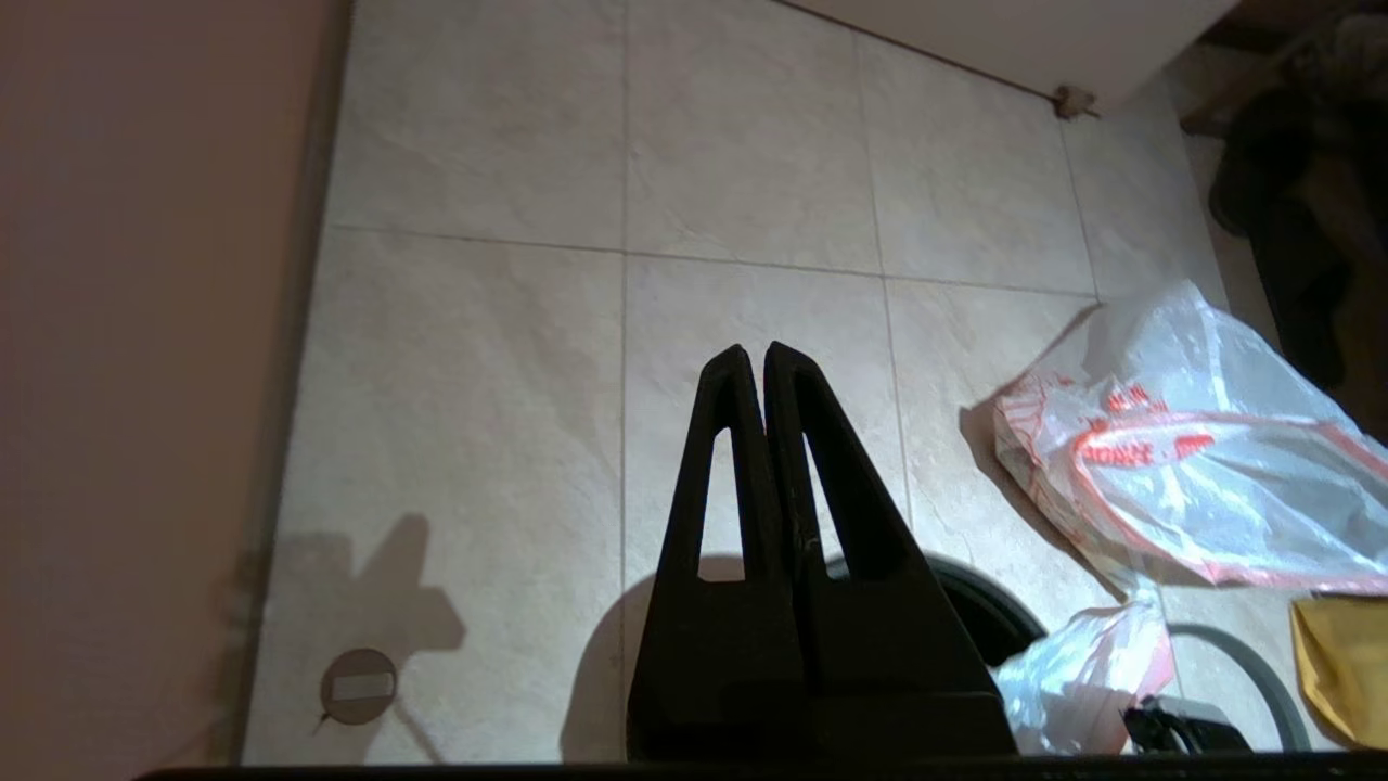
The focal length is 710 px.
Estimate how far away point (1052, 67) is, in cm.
94.9
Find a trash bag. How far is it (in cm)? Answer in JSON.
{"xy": [1183, 453], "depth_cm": 66.3}
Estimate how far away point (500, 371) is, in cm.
70.9
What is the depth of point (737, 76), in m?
0.90
